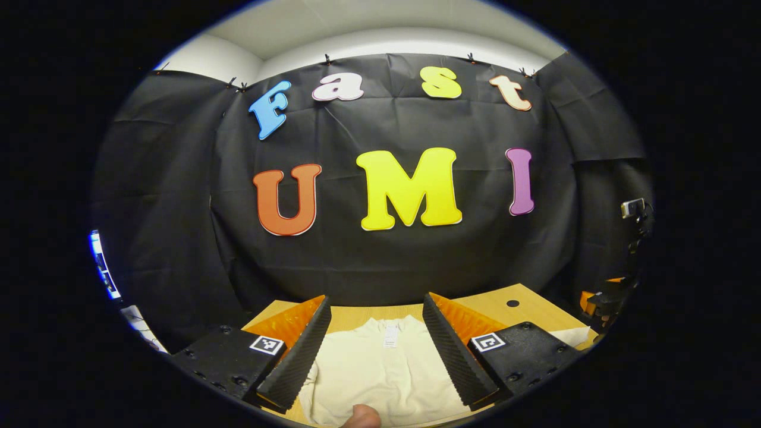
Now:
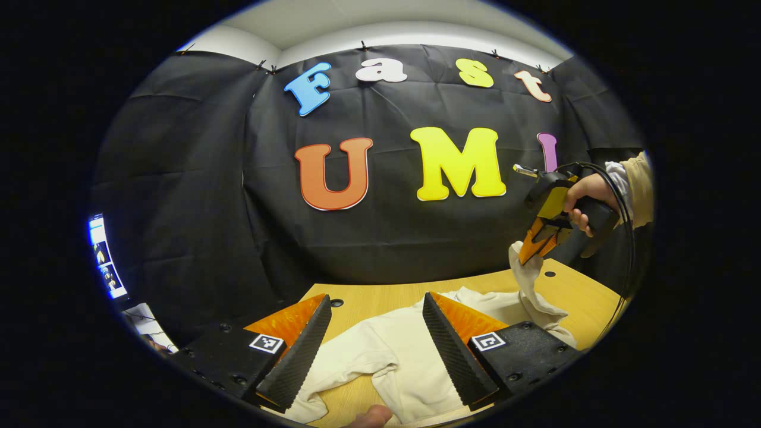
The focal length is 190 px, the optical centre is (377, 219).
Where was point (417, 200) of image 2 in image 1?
[361, 230]
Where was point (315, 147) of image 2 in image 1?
[270, 173]
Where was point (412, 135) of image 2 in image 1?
[358, 161]
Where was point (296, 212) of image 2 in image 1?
[254, 235]
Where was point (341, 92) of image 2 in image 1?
[297, 114]
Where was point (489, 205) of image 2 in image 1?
[442, 234]
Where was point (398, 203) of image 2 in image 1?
[344, 231]
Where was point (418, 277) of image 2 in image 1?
[367, 302]
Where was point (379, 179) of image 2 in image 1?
[327, 207]
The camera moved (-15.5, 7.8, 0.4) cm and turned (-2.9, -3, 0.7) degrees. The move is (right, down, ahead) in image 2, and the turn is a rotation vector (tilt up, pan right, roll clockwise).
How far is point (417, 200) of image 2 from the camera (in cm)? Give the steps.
In image 1: (361, 230)
Lens distortion: small
Without the rotation = (361, 230) rotated by (2.9, 3, -0.7) degrees = (371, 220)
Shift in x = 371 − 417 = -46 px
Pixels from centre = 371 − 377 = -6 px
Depth = (focal length × move right − pixels from centre × move ahead) / shift = (190 × (-15.5) − (-6) × 0.4) / (-46) = (-2945 − (-2.4)) / (-46) = -2942.6 / (-46) = 64.0 cm
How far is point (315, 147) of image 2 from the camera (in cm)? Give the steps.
In image 1: (270, 173)
Lens distortion: too large to triangulate
Estimated depth ≈ 66.4 cm
